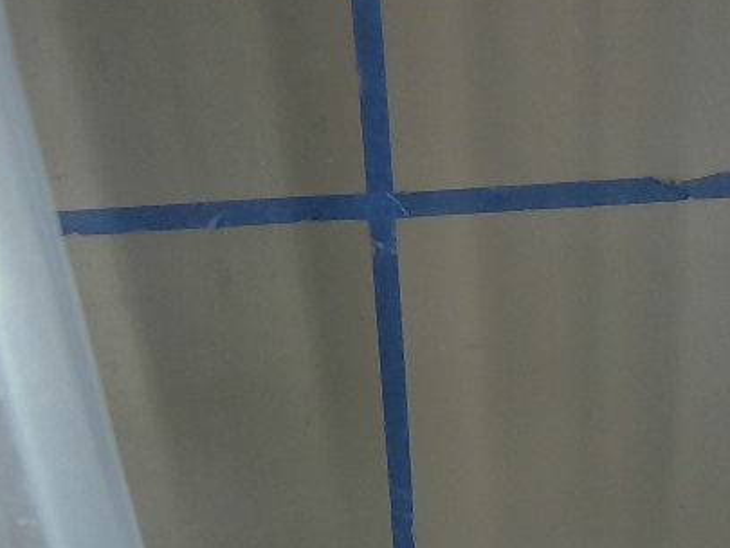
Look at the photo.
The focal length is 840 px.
**How far back from the lens is pixel (657, 292)? Reply in plain English.**
322 mm or so.

**Which is further off, pixel (168, 467) or pixel (166, 100)? Reply in plain English.**
Pixel (168, 467) is further away.

**need distance pixel (168, 467) to pixel (584, 289)
Reply in plain English.**
187 mm or so.

**how about pixel (339, 401), is it farther than 600 mm from the camera
Reply YES or NO.**
NO

**distance camera pixel (579, 274)
Reply in plain English.**
I'd say 320 mm.

**How far into the scene is pixel (584, 289), counting from the camera? Reply in plain English.**
That's 322 mm.

